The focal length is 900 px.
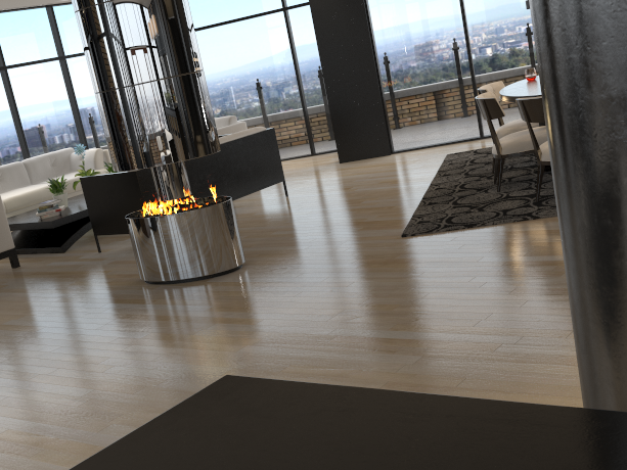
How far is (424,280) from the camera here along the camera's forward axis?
18.1 feet

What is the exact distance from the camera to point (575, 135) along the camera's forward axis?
75.2 inches

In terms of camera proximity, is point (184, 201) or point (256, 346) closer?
point (256, 346)

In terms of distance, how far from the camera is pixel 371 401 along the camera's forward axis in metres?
1.11

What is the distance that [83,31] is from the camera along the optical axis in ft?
21.3

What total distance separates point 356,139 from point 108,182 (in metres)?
3.95

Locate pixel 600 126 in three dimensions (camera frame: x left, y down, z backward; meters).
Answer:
(-0.57, -0.22, -1.86)

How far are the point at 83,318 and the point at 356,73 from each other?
232 inches

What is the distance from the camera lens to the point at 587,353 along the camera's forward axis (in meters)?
2.06

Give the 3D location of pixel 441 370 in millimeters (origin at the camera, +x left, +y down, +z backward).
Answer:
(-568, 605, -4049)

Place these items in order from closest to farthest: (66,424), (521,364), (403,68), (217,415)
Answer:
(217,415) → (521,364) → (66,424) → (403,68)

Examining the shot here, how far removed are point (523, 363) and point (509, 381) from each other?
0.20 metres

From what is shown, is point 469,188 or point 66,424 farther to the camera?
point 469,188

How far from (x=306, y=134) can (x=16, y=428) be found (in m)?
8.89

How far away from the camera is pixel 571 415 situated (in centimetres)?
98

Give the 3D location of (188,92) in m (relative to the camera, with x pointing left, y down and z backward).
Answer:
(0.89, -1.01, -6.40)

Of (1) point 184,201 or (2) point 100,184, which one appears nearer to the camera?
(1) point 184,201

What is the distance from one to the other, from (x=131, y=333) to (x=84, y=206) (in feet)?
13.8

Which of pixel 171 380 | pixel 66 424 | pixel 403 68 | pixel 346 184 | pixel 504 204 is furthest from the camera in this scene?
pixel 403 68

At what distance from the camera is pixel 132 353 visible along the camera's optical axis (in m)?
5.19

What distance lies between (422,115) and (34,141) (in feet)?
16.7

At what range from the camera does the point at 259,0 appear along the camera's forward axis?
40.9 ft

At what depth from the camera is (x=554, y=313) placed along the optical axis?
4.51 metres
